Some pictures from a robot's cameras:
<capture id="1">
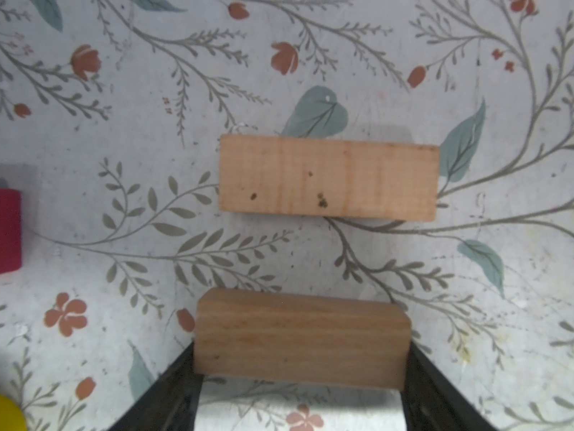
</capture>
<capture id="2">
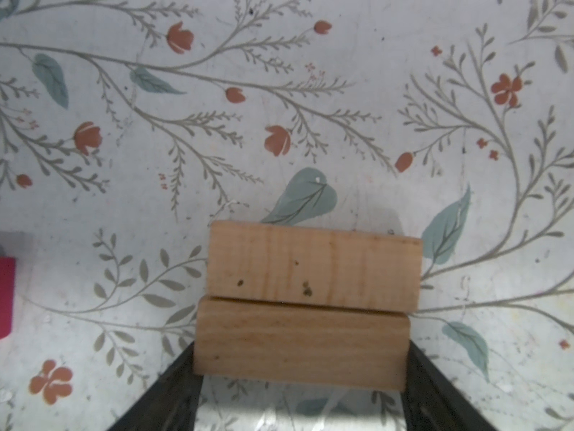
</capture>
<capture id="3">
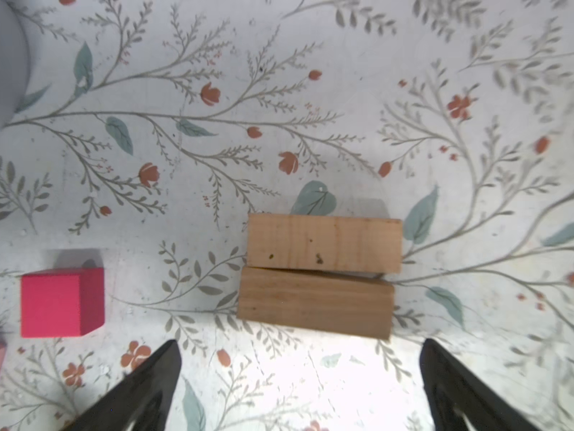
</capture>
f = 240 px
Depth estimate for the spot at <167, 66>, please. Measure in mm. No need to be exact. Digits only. 139
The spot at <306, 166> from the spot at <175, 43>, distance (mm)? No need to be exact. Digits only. 98
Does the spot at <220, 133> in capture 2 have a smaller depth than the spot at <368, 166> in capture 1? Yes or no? no
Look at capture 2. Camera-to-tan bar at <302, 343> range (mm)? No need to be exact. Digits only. 85
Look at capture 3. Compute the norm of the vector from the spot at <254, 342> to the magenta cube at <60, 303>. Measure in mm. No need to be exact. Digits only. 97
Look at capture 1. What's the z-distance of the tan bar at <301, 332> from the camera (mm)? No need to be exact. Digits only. 85
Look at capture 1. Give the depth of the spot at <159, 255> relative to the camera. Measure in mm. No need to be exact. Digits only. 100
